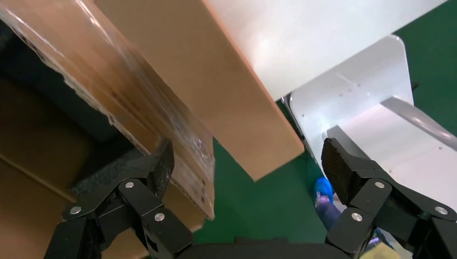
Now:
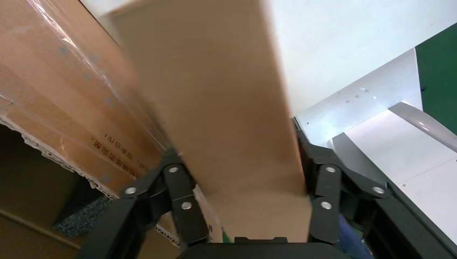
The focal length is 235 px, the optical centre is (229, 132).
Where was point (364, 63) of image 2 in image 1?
[342, 49]
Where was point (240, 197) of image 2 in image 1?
[218, 119]
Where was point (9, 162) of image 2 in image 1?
[33, 133]
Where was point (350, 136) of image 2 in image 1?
[344, 129]
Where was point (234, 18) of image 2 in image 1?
out of view
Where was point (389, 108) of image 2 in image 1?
[381, 102]
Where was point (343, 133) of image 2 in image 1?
[336, 126]
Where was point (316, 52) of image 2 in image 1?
[299, 38]
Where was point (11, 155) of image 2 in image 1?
[34, 127]
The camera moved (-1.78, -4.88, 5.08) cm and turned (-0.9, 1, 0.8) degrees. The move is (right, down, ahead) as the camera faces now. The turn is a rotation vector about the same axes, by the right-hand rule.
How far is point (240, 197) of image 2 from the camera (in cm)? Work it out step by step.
Match in image 1: (218, 119)
Lens distortion: small
Corrected for the turn = (218, 119) rotated by (0.9, -1, -0.8) degrees = (214, 115)
Disparity in y = 115 - 197 = -82 px
Pixels from centre = 115 - 132 = -17 px
Depth = (focal length * move down - pixels from centre * move ahead) / disparity = (235 * (-4.88) - (-17) * 5.08) / (-82) = (-1146.8 - (-86.36)) / (-82) = -1060.44 / (-82) = 12.9 cm
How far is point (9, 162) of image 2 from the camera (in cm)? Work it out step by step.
Match in image 1: (33, 133)
Lens distortion: small
Corrected for the turn = (33, 133) rotated by (0.9, -1, -0.8) degrees = (26, 132)
Disparity in y = 132 - 162 = -30 px
Pixels from centre = 132 - 132 = 0 px
Depth = (focal length * move down - pixels from centre * move ahead) / disparity = (235 * (-4.88) - 0 * 5.08) / (-30) = (-1146.8 - 0) / (-30) = -1146.8 / (-30) = 38.2 cm
